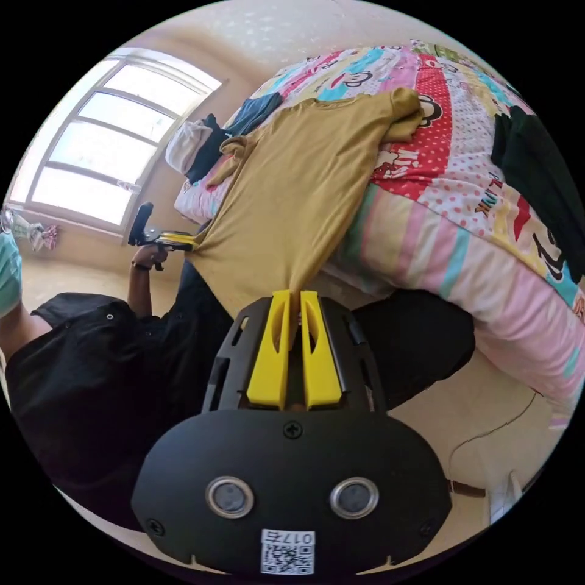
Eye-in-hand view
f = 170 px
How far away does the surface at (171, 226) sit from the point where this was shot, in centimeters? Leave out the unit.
123.5
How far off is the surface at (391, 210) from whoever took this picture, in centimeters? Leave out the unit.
18.6
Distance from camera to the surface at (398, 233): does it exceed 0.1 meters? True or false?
True.
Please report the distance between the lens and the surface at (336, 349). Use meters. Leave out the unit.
0.077
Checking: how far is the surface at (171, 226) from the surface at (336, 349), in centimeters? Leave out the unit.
174.0
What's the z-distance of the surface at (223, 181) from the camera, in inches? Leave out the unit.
18.0
